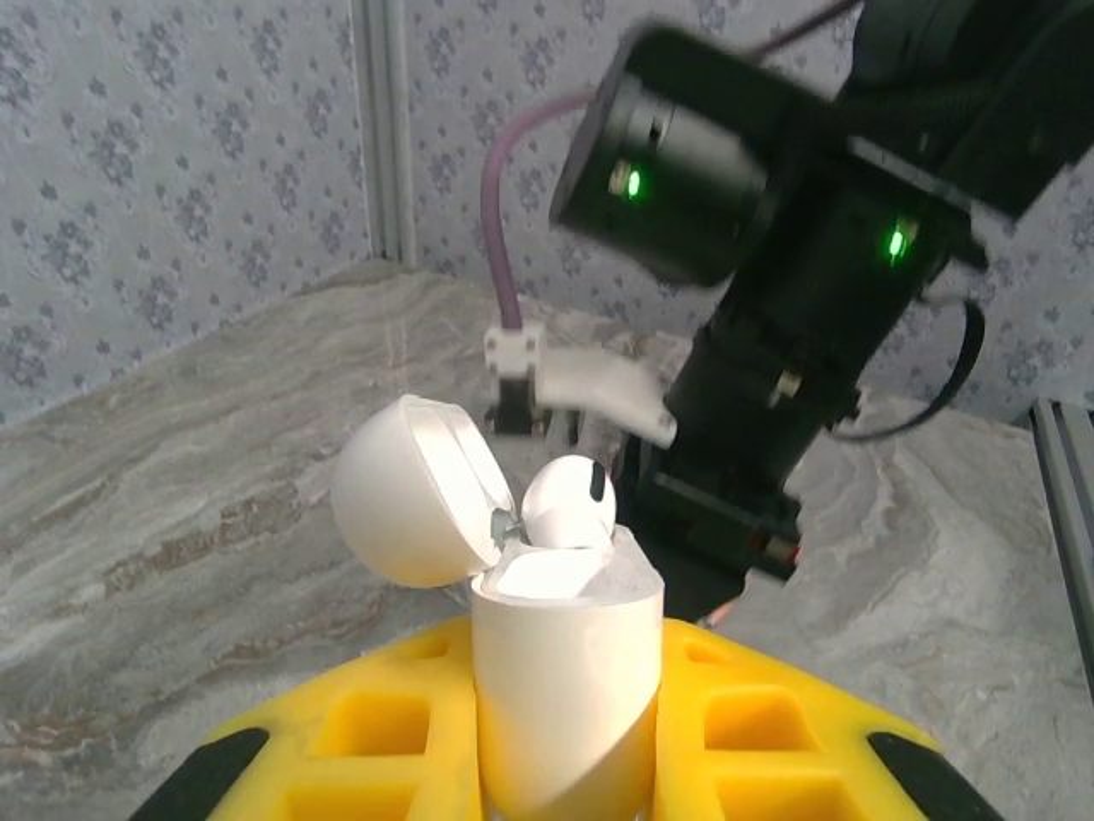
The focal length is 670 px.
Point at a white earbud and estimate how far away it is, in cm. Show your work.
Pixel: (568, 508)
Edges: (523, 502), (616, 502)
Span in pixels = 616 - 523 = 93 px
Actual span ≈ 1.5 cm
Distance from the camera = focal length · actual span / span in pixels = 670 · 1.5 / 93 = 10.8 cm
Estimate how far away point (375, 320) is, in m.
0.67
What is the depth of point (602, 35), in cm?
64.5
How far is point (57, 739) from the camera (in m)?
0.30
